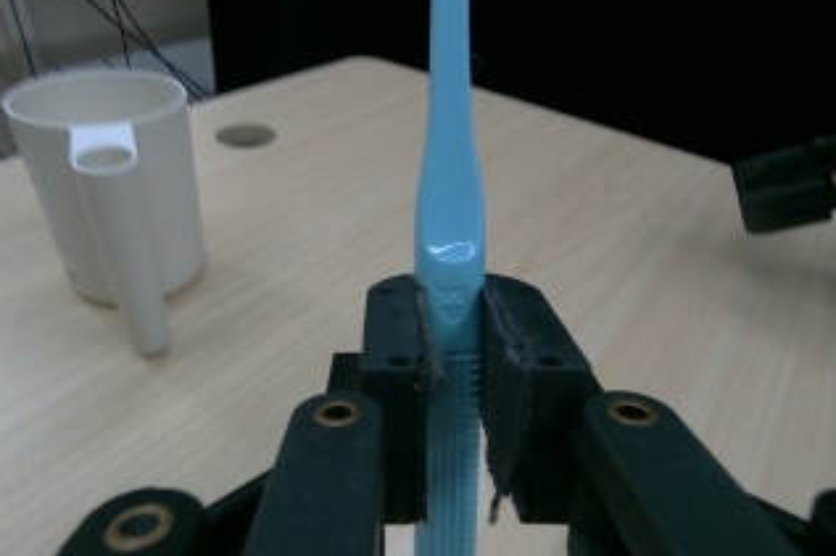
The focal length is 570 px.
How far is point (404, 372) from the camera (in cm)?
7.4
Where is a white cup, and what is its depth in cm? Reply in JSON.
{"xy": [130, 256], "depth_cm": 22.6}
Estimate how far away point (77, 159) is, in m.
0.207
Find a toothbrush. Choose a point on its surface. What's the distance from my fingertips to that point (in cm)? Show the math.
Where the fingertips would meet: pixel (452, 320), depth ≈ 11.4 cm
Toothbrush: pixel (447, 433), depth ≈ 9.9 cm
Forward = object depth - fingertip depth = 9.9 - 11.4 = -1.5 cm
Right of the fingertips ≈ -0.2 cm
Down from the fingertips ≈ 1.9 cm
Straight-line distance = √(forward² + right² + down²) = √((-1.5)² + (-0.2)² + 1.9²) = 2.4 cm
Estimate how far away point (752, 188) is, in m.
0.332
